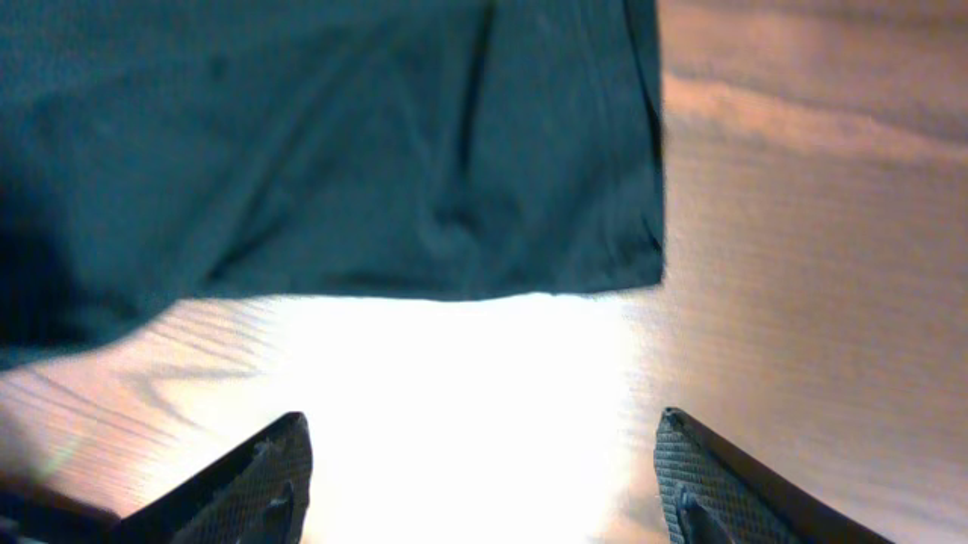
[INFO] Vertical TCP aim correction toward the black fabric at (371, 148) (wrist cam): Up
[INFO] the black fabric at (371, 148) lateral displacement from the jaws: Left by 2.0 in
[INFO] forward gap from fingertips along the tool axis to the black fabric at (371, 148): 6.2 in
